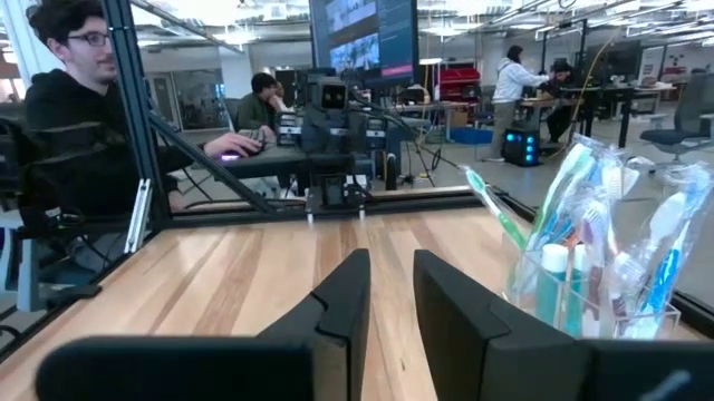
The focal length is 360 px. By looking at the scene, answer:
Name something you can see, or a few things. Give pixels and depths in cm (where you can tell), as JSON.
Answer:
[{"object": "seated person", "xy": [67, 111]}, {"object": "standing person", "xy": [515, 69], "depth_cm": 460.5}]

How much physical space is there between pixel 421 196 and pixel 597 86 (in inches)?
184.41

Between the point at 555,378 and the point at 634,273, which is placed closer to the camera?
the point at 555,378

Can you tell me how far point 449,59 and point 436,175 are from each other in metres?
1.677

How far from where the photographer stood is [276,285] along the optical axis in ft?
1.661

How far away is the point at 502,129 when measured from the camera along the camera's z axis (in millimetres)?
5024

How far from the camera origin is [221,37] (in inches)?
169.87

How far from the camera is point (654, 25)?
4.455 meters

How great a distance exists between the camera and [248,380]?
0.036 meters

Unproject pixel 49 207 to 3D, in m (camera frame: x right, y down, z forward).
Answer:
(-0.630, 0.013, 0.733)

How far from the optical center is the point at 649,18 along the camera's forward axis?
445.2 cm

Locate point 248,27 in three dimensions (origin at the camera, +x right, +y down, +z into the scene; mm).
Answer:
(-1313, -2100, 4328)

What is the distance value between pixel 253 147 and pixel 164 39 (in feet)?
12.937

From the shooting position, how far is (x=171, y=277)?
54.1 cm

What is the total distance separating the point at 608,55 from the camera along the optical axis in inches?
166.27

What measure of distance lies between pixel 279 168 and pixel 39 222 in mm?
594

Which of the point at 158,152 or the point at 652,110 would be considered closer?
the point at 158,152
